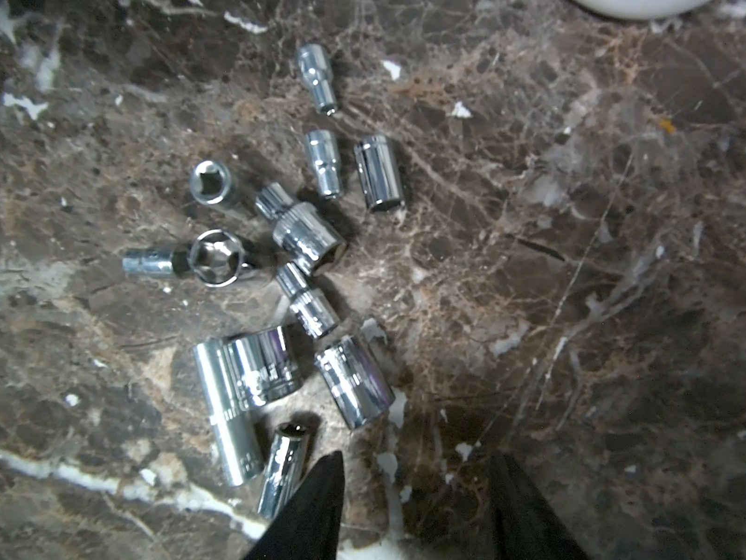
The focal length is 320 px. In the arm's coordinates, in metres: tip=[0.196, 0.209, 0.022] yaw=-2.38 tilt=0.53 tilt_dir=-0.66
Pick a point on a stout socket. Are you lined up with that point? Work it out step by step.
Stout socket: at (355, 383)
Where the gripper would land: (417, 446)
Gap right in the image ~ -0.018 m
Gap up in the image ~ 0.023 m
Image right, in the arm's axes = (cos(yaw), sin(yaw)) = (cos(-2.38), sin(-2.38)) = (-0.724, -0.690)
Image up, in the arm's axes = (-sin(yaw), cos(yaw)) = (0.690, -0.724)
Move = gap right * image right + gap up * image up = -0.018 * (-0.724, -0.690) + 0.023 * (0.690, -0.724) = (0.029, -0.004) m
New position = tip + move = (0.196, 0.209) + (0.029, -0.004) = (0.225, 0.205) m
Length of the move = sqrt(0.029**2 + (-0.004)**2) = 0.029 m
Lined up (within 0.02 m)? 0.029 >= 0.02, so no
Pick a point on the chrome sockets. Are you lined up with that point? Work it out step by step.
Chrome sockets: at (307, 237)
Where the gripper would land: (417, 446)
Gap right in the image ~ -0.033 m
Gap up in the image ~ 0.065 m
Image right, in the arm's axes = (cos(yaw), sin(yaw)) = (cos(-2.38), sin(-2.38)) = (-0.724, -0.690)
Image up, in the arm's axes = (-sin(yaw), cos(yaw)) = (0.690, -0.724)
Move = gap right * image right + gap up * image up = -0.033 * (-0.724, -0.690) + 0.065 * (0.690, -0.724) = (0.069, -0.024) m
New position = tip + move = (0.196, 0.209) + (0.069, -0.024) = (0.265, 0.185) m
Length of the move = sqrt(0.069**2 + (-0.024)**2) = 0.073 m
Lined up (within 0.02 m)? 0.073 >= 0.02, so no
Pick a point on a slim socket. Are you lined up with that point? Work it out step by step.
Slim socket: at (280, 470)
Where the gripper would land: (417, 446)
Gap right in the image ~ -0.043 m
Gap up in the image ~ -0.005 m
Image right, in the arm's axes = (cos(yaw), sin(yaw)) = (cos(-2.38), sin(-2.38)) = (-0.724, -0.690)
Image up, in the arm's axes = (-sin(yaw), cos(yaw)) = (0.690, -0.724)
Move = gap right * image right + gap up * image up = -0.043 * (-0.724, -0.690) + (-0.005) * (0.690, -0.724) = (0.028, 0.033) m
New position = tip + move = (0.196, 0.209) + (0.028, 0.033) = (0.224, 0.242) m
Length of the move = sqrt(0.028**2 + 0.033**2) = 0.043 m
Lined up (within 0.02 m)? 0.043 >= 0.02, so no
